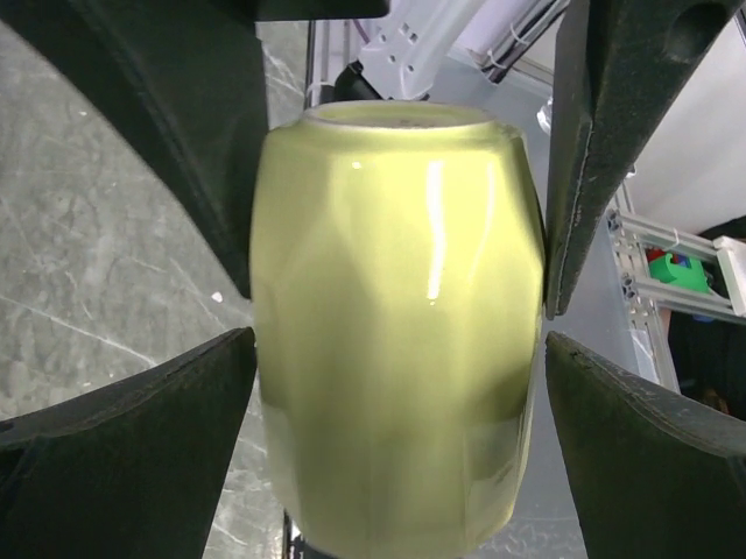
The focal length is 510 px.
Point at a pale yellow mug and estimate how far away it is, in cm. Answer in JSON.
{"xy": [396, 230], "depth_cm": 10.1}
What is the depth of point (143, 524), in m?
0.089
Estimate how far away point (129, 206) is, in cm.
46.4
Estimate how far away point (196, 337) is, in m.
0.450
